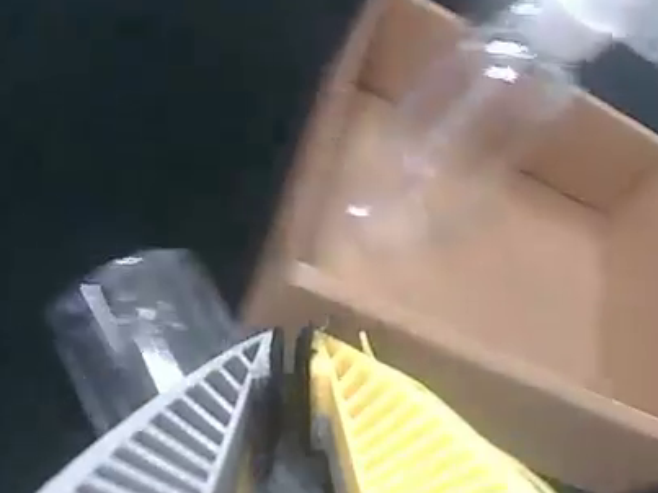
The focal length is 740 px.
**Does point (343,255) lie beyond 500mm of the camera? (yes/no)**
No

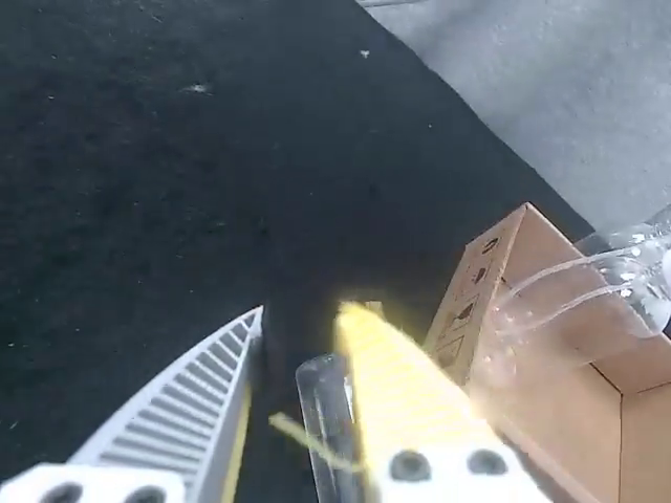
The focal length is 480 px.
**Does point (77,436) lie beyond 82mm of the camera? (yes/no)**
Yes

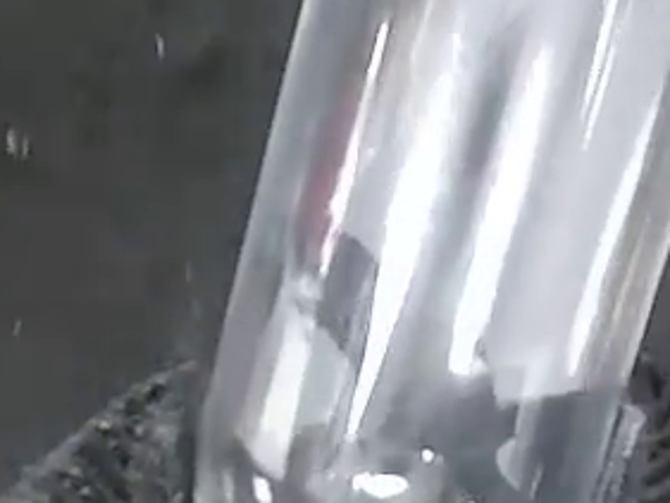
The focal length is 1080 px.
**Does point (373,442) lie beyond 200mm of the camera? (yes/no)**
No

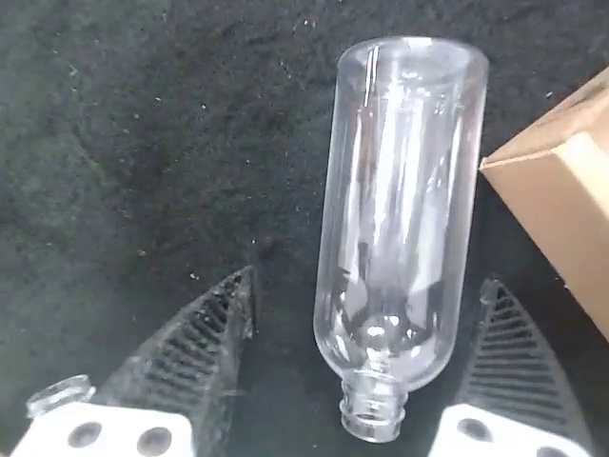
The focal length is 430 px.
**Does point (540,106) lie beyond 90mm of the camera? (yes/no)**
Yes

